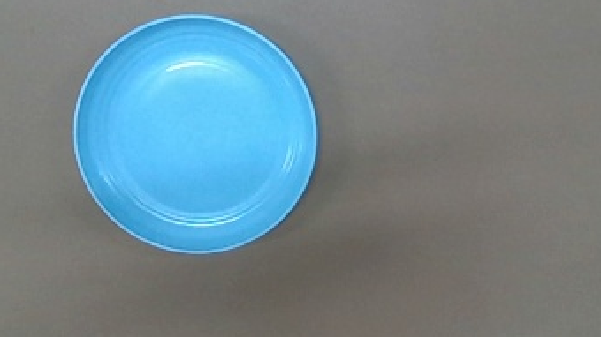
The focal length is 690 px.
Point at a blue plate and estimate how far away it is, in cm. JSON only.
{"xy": [195, 110], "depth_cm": 57.4}
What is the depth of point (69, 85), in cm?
57.3
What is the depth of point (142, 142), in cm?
57.6
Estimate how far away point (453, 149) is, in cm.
59.0
